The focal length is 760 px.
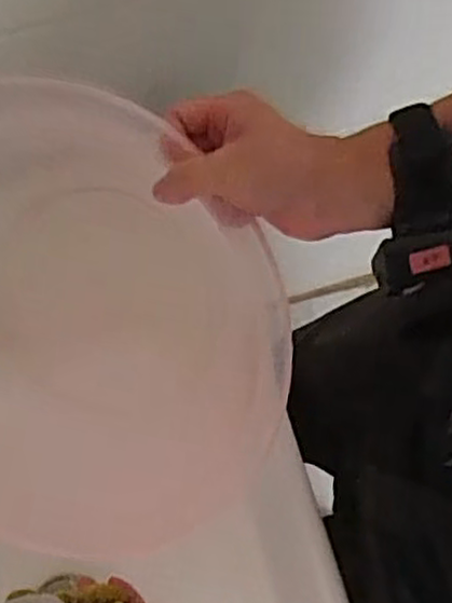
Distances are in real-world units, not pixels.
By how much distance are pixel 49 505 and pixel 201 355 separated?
0.633ft

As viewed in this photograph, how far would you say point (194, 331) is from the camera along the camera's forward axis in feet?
2.259

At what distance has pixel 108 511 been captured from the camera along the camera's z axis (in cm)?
67.1

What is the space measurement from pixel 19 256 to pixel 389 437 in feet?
1.144

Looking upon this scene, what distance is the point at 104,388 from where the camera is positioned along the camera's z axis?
69.4 cm

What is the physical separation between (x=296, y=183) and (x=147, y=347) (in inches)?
10.52

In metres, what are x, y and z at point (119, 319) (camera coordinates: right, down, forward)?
(-0.096, 0.018, 0.686)

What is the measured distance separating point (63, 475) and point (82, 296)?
16.3 cm

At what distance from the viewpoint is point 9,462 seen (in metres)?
0.665

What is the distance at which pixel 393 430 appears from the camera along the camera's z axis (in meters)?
0.492

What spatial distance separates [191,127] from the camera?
518 mm

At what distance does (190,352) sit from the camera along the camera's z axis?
69.3cm

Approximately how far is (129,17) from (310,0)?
17.6 cm

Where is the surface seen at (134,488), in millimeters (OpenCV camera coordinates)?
(-84, 172, 682)

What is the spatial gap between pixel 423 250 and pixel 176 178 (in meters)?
0.160

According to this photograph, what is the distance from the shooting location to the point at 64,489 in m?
0.669

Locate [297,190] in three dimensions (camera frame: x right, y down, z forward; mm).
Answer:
(42, -65, 479)

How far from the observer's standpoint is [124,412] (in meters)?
0.696
